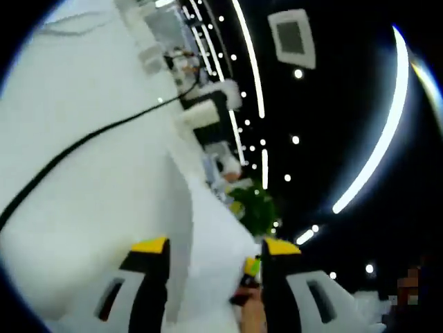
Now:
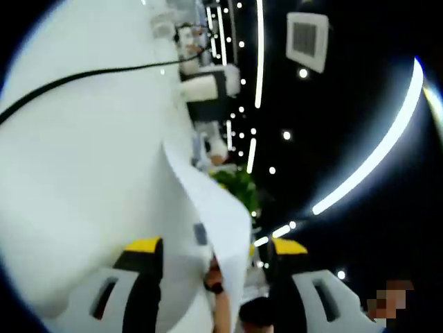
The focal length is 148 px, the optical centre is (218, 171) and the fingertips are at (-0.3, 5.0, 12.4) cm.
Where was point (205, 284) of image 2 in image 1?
[230, 299]
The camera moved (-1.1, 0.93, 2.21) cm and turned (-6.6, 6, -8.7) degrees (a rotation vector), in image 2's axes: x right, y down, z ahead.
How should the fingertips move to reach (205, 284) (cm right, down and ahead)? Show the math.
Match in image 1: (230, 299)
Lens distortion: too large to triangulate
Depth by eye ~ 27.8 cm
Right of the camera ~ -3.2 cm
Down from the camera ~ 26.8 cm
Offset = (right, down, depth) - fingertips = (-3.2, 26.8, 27.8) - (-0.3, 5.0, 12.4) = (-2.9, 21.8, 15.4) cm
Between the fingers? no
